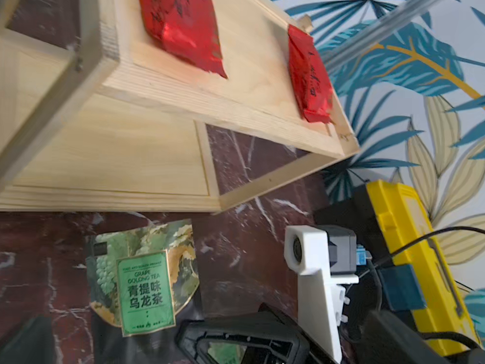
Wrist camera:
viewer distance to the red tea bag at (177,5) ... 203 mm
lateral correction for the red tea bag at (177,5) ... Left
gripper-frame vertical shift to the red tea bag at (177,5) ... Up: 66 mm
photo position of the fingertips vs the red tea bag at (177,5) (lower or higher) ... Lower
